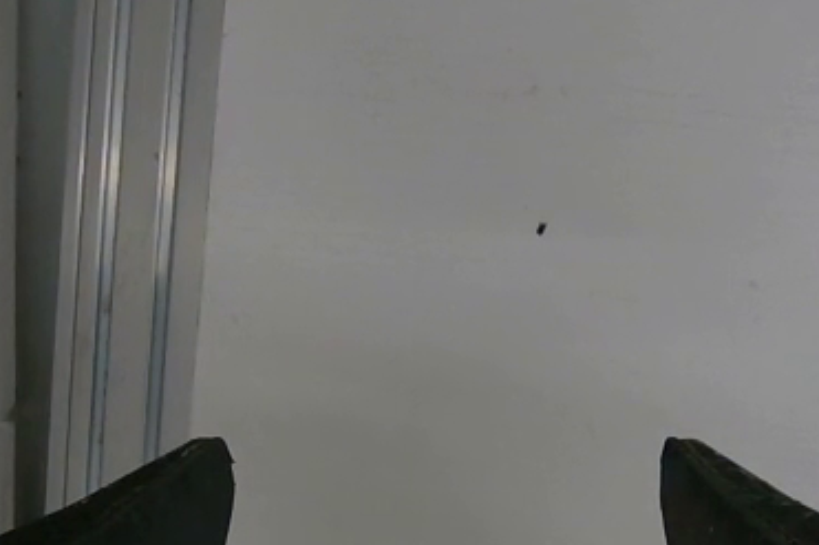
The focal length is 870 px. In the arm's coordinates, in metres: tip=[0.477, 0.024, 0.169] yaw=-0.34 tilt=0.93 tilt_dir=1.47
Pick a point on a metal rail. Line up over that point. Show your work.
Metal rail: pixel (124, 153)
Where the gripper would land: (592, 410)
Offset right in the picture ≈ -0.200 m
Offset up in the picture ≈ 0.107 m
Picture right, in the arm's axes = (cos(yaw), sin(yaw)) = (cos(-0.34), sin(-0.34)) = (0.943, -0.333)
Picture up, in the arm's axes = (-sin(yaw), cos(yaw)) = (0.333, 0.943)
Move = offset right × picture right + offset up × picture up = -0.200 × (0.943, -0.333) + 0.107 × (0.333, 0.943) = (-0.153, 0.168) m
Goal = tip + move = (0.477, 0.024) + (-0.153, 0.168) = (0.324, 0.192) m
Length of the move = √((-0.153)² + 0.168²) = 0.227 m
Lined up to begin with (within 0.02 m)? 0.227 ≥ 0.02, so no
